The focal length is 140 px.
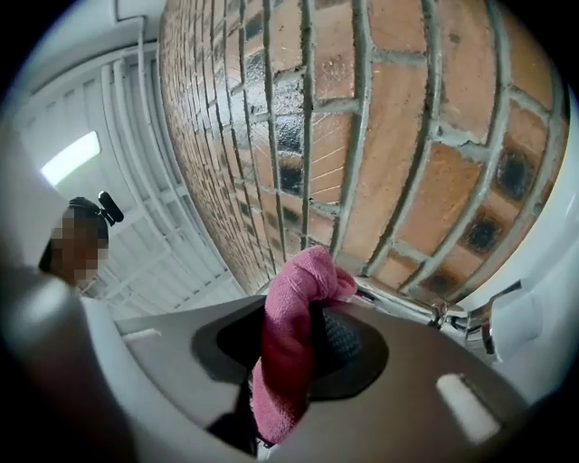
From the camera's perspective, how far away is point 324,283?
0.089 metres

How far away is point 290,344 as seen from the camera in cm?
7.0

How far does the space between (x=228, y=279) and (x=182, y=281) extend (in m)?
0.864

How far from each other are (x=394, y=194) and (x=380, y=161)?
36 millimetres

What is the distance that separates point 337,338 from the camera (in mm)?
63

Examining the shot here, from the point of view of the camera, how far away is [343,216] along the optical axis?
0.174 m

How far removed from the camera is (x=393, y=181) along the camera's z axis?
0.111 meters

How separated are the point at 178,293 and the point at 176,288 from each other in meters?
0.147

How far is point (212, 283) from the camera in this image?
7.872 ft

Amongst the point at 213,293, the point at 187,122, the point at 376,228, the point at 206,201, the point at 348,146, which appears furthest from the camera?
the point at 213,293

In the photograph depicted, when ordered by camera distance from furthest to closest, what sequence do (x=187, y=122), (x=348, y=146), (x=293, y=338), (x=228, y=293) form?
1. (x=228, y=293)
2. (x=187, y=122)
3. (x=348, y=146)
4. (x=293, y=338)

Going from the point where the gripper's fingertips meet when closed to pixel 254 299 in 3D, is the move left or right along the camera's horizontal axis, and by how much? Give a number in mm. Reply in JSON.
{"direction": "left", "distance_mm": 18}

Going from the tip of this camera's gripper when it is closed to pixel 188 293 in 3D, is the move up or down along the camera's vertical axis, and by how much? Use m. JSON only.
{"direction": "down", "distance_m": 1.147}

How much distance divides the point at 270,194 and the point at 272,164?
0.202ft

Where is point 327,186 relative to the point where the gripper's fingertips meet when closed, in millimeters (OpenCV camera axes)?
(52, -107, 60)

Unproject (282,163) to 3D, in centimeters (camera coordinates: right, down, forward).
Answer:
(-1.3, -10.0, 19.5)

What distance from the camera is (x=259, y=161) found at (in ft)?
0.740

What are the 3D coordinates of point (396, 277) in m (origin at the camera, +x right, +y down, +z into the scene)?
(0.145, 0.066, 0.155)

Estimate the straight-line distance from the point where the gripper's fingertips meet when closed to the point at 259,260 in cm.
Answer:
45.8

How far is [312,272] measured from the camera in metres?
0.091

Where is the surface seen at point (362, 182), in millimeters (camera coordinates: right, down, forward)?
(77, -51, 134)

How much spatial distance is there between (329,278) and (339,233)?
0.364 ft

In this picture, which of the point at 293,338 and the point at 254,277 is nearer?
the point at 293,338

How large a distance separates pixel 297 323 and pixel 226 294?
328.6cm

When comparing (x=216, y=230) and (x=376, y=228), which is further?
(x=216, y=230)

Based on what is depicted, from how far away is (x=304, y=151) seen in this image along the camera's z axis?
0.160 metres

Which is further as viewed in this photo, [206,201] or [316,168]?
[206,201]
